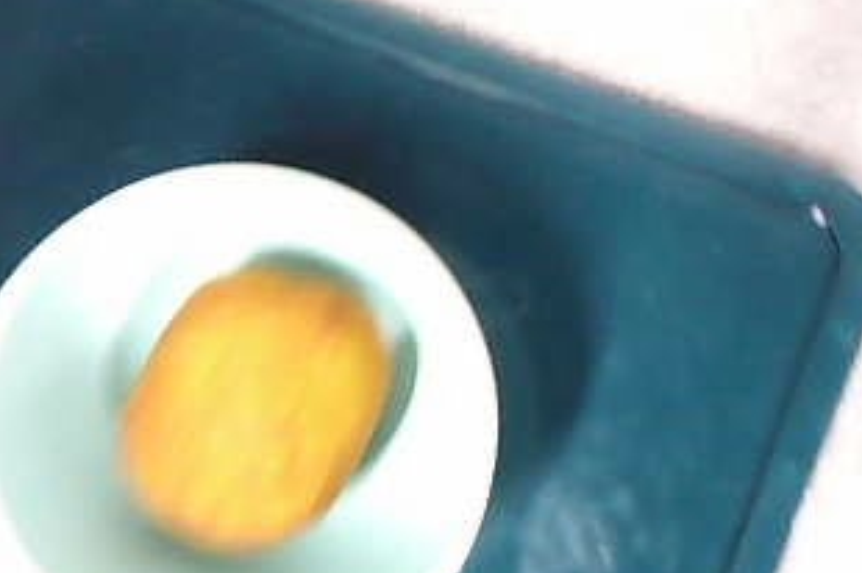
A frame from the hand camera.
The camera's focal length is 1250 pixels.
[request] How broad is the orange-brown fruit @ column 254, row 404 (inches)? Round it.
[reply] 2in
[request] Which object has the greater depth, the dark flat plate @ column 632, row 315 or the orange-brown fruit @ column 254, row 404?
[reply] The dark flat plate
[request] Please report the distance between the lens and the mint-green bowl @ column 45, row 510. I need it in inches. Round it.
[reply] 12in
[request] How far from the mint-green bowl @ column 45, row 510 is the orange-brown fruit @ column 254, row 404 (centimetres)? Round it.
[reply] 6cm
